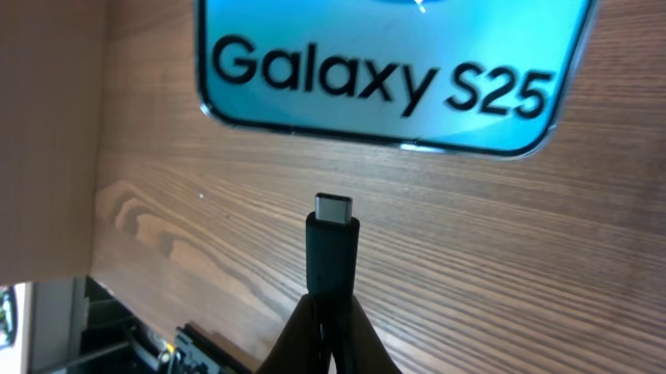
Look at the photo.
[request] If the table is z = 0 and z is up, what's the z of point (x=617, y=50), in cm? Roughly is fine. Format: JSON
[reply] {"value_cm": 0}
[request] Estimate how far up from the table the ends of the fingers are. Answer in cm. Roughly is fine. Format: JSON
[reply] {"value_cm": 21}
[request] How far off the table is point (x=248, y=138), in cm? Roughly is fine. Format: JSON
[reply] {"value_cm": 0}
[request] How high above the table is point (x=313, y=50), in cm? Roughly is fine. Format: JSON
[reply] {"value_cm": 24}
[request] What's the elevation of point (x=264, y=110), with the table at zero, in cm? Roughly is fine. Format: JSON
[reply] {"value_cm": 24}
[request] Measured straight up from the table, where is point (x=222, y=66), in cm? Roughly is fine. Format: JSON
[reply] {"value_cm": 25}
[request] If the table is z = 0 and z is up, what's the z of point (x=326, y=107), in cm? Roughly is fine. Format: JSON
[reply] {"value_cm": 24}
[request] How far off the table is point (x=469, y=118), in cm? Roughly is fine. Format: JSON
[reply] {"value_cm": 22}
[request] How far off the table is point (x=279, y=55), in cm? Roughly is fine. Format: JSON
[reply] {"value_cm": 24}
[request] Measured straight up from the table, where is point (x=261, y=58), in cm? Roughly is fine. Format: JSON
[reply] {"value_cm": 24}
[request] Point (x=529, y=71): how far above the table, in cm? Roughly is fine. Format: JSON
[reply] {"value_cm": 22}
